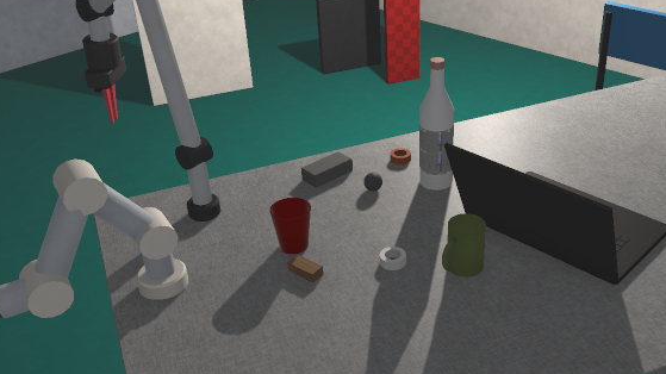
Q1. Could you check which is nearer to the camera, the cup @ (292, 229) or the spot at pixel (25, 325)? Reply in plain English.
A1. the cup @ (292, 229)

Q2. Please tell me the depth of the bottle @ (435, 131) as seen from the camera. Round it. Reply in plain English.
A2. 1.6 m, roughly.

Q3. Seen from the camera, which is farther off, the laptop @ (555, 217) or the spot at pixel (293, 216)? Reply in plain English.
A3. The spot at pixel (293, 216) is deeper.

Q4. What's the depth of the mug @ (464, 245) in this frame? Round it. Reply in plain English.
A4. The mug @ (464, 245) sits about 1.4 m away.

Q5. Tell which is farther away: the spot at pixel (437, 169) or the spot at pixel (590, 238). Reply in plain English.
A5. It would be the spot at pixel (437, 169).

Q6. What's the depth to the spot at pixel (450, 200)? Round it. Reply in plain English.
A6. About 1.6 m.

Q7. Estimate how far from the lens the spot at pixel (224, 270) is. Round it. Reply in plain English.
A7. The spot at pixel (224, 270) sits about 1.5 m away.

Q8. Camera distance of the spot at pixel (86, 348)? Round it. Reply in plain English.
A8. 2.4 m from the camera.

